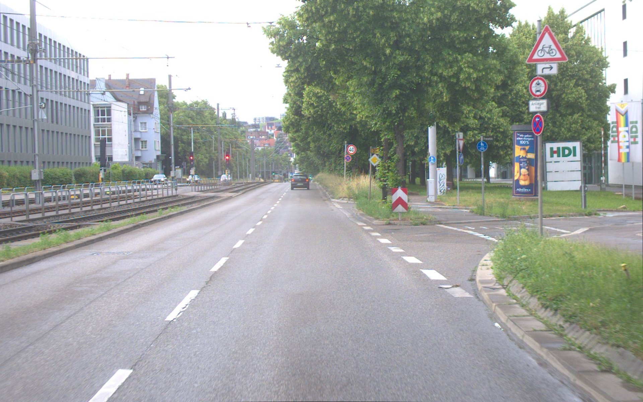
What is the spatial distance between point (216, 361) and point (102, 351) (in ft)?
3.79

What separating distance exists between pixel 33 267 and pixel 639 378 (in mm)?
12998

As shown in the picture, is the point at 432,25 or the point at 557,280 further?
the point at 432,25

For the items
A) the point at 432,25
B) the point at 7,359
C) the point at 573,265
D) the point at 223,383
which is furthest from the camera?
the point at 432,25

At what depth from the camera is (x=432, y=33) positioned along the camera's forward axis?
1492 inches

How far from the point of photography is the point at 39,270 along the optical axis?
1870cm

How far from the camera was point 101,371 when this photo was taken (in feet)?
29.7

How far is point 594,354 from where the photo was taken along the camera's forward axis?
937 cm

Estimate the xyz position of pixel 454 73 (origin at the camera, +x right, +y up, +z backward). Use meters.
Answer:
(4.38, 3.97, -37.18)

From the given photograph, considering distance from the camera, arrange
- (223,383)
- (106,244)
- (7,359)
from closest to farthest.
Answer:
(223,383) → (7,359) → (106,244)

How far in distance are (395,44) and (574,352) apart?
93.1ft

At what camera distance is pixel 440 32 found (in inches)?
1465

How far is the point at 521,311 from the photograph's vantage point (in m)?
12.3

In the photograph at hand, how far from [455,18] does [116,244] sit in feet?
53.1

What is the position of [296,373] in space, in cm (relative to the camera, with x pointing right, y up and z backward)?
(-18, -138, -902)

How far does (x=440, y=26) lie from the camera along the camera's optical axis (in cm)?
3698

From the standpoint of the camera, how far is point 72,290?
1514cm

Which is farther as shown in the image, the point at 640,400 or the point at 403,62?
the point at 403,62

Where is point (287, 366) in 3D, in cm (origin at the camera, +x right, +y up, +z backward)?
(-26, -138, -942)

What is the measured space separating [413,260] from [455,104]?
22.7 m

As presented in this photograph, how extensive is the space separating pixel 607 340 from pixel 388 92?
29198mm

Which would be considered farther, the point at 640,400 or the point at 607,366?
the point at 607,366

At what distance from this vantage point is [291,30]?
3886cm
